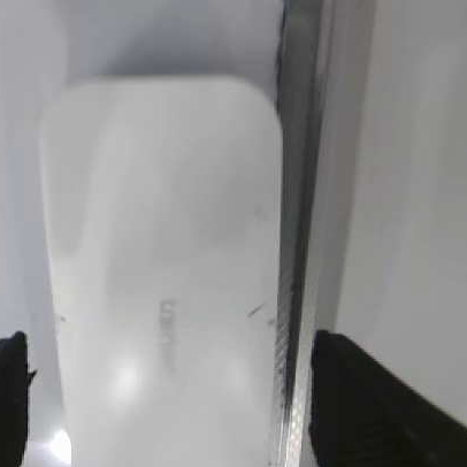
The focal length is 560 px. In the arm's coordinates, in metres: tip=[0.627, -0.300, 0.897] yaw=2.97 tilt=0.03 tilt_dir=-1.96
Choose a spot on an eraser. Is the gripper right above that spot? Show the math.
Eraser: pixel (161, 288)
Where the gripper would land: (165, 307)
Gap right in the picture: about -0.001 m
Gap up in the picture: about 0.005 m
Picture right, in the arm's axes = (cos(yaw), sin(yaw)) = (cos(2.97), sin(2.97)) = (-0.985, 0.171)
Picture up, in the arm's axes = (-sin(yaw), cos(yaw)) = (-0.171, -0.985)
Move = gap right * picture right + gap up * picture up = -0.001 * (-0.985, 0.171) + 0.005 * (-0.171, -0.985) = (0.000, -0.005) m
Target = tip + move = (0.627, -0.300) + (0.000, -0.005) = (0.627, -0.305) m
Distance to move = sqrt(0.000^2 + (-0.005)^2) = 0.005 m
Lined up (within 0.02 m)? 0.005 < 0.02, so yes
